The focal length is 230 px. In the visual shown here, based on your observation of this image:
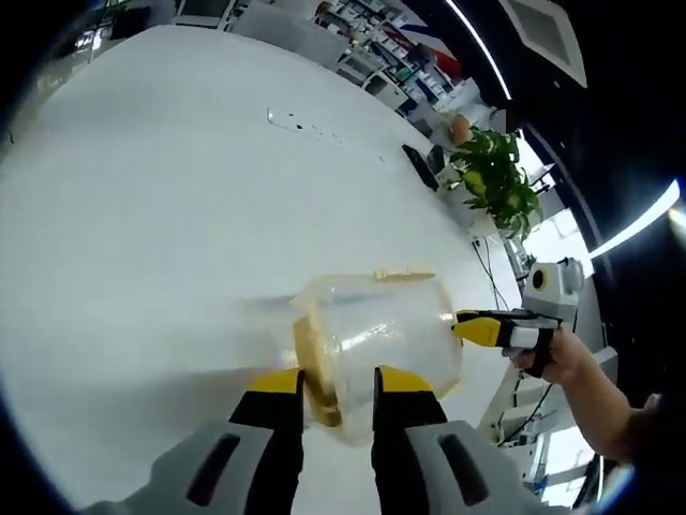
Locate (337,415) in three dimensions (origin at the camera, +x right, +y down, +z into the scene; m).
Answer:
(-0.001, 0.081, 0.103)

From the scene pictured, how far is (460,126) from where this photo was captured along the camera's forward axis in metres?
1.006

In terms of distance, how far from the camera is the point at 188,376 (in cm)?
11.5

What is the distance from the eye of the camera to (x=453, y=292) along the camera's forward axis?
41.5 cm

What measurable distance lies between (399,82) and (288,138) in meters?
4.134

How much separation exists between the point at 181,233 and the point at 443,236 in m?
0.513

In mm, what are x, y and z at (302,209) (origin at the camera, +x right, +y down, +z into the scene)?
(-41, -61, 244)

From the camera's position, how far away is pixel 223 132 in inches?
8.41

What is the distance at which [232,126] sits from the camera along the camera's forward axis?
0.742ft

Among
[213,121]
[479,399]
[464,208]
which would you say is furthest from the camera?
[464,208]

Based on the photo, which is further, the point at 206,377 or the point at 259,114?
the point at 259,114

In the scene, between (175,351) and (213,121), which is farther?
(213,121)

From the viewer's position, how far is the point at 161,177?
14.9 centimetres

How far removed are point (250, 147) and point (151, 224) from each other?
0.503 ft

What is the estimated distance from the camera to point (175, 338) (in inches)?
4.71

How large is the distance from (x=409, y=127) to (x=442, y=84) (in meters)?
5.355

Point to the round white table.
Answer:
(139, 215)

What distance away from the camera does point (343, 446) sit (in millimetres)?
157
